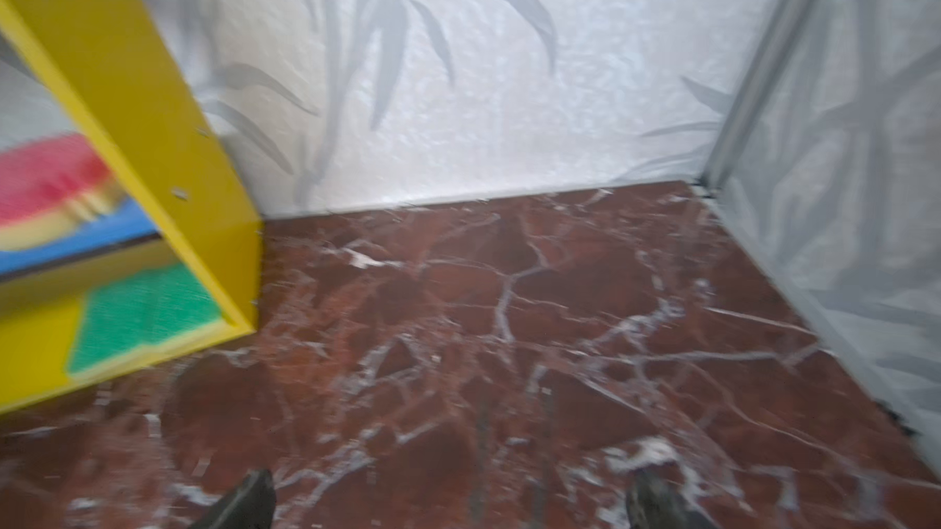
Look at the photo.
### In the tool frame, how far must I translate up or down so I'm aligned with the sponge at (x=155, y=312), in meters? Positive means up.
-0.10

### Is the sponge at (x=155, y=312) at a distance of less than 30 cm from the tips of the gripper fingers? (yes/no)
No.

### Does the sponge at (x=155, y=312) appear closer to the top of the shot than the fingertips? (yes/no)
Yes.

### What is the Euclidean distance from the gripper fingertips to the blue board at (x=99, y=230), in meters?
0.32

